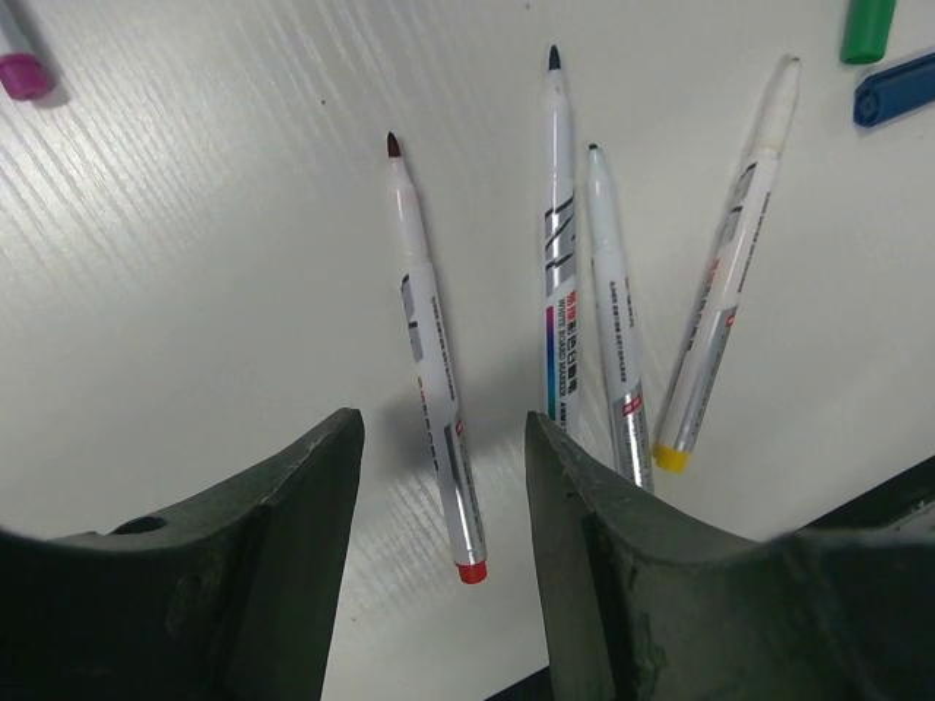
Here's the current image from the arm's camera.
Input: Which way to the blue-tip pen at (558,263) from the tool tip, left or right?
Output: Right.
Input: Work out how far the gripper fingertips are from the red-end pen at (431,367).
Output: 26 mm.
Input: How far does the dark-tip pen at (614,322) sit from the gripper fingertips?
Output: 56 mm.
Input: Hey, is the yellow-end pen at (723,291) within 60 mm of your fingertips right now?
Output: Nope.
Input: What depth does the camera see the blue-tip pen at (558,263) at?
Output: 166 mm.
